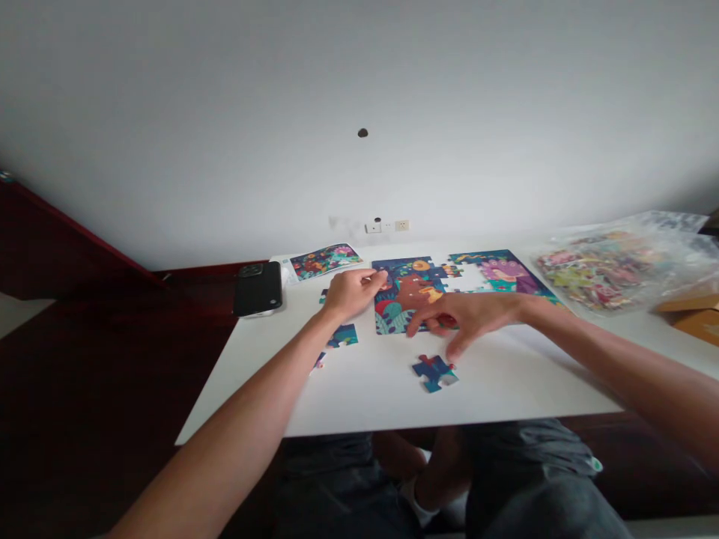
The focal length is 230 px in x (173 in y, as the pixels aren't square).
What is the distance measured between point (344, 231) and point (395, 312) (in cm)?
112.3

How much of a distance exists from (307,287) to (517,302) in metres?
0.370

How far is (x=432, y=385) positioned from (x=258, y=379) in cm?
21.7

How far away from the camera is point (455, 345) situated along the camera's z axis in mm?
287

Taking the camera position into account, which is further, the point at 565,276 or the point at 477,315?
the point at 565,276

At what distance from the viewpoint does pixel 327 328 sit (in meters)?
0.339

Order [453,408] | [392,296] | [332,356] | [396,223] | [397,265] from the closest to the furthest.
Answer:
[453,408]
[332,356]
[392,296]
[397,265]
[396,223]

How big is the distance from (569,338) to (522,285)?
0.184 metres

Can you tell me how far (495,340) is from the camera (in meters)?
0.331

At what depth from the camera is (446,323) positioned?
34.6 cm

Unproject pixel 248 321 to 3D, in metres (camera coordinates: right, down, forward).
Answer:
(-0.199, 0.125, 0.439)

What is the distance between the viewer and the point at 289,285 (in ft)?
1.662

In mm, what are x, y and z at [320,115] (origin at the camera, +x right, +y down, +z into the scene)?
(-195, -1036, 1193)

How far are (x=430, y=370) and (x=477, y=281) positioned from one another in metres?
0.233

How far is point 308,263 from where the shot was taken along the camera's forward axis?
22.12 inches

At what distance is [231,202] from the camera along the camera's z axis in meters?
1.755

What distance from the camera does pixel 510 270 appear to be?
439 mm

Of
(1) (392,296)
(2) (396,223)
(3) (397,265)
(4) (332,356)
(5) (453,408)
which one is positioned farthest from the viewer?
(2) (396,223)

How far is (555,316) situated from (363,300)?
9.60 inches

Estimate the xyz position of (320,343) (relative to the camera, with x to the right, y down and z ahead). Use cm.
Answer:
(-5.4, 13.9, 33.5)

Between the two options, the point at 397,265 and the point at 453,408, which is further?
the point at 397,265

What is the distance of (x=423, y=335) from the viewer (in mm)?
353
